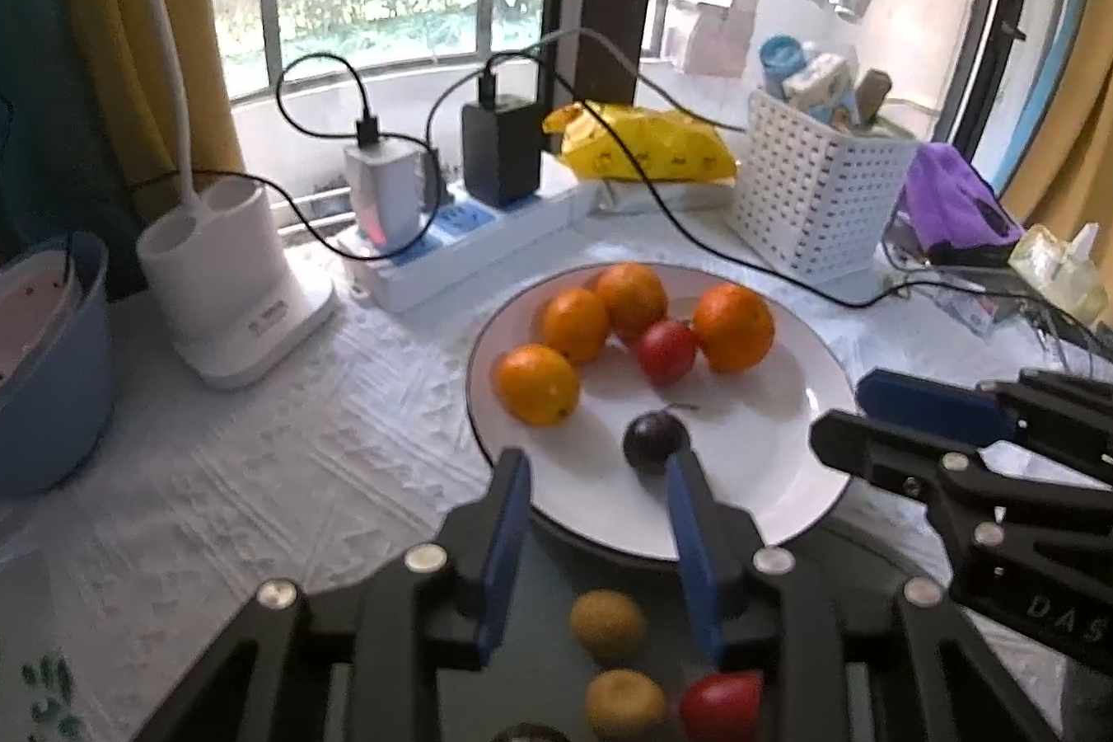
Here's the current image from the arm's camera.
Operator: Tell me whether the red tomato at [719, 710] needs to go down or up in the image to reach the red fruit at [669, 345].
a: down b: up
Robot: b
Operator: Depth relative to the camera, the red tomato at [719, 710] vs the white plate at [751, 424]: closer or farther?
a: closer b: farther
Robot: a
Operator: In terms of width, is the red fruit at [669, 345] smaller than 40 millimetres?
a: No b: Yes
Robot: b
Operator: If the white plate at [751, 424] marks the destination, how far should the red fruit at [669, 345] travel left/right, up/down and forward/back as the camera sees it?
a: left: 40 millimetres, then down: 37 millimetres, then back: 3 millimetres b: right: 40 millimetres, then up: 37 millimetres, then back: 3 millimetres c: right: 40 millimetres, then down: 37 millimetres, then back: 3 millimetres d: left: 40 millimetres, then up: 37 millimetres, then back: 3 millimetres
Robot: c
